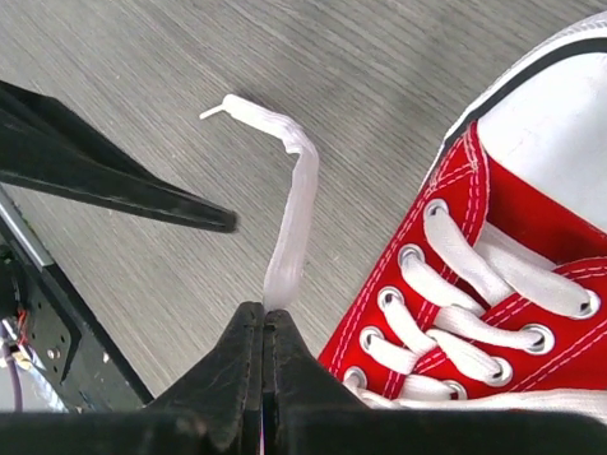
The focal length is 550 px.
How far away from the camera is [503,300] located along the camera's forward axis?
164 mm

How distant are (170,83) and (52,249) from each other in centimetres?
21.0

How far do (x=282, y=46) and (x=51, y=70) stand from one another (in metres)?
0.217

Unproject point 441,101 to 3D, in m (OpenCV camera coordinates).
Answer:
(0.052, -0.048, 0.214)

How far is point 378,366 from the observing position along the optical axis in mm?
186

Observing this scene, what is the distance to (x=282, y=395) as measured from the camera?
0.265 ft

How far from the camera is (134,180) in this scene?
0.444 ft

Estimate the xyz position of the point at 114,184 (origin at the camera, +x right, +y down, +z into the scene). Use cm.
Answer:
(-4.6, -1.1, 13.2)

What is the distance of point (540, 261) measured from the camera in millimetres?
162

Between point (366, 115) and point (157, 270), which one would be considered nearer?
point (366, 115)

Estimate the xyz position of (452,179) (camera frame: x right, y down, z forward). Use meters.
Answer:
(0.045, -0.015, 0.171)

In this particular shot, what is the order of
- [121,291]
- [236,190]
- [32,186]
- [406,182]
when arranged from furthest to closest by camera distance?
[121,291], [236,190], [406,182], [32,186]

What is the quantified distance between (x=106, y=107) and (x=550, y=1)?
26.6cm

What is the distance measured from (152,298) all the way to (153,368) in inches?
2.12

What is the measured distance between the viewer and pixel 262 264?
291 millimetres

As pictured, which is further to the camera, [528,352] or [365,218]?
[365,218]

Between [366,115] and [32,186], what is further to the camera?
[366,115]

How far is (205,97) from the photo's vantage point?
11.53 inches

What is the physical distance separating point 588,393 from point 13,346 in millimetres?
504

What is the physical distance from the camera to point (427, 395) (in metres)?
0.177

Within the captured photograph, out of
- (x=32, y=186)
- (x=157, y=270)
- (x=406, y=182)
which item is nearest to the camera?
(x=32, y=186)

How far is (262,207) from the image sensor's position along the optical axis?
283 mm

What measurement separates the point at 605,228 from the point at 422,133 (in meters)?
0.088
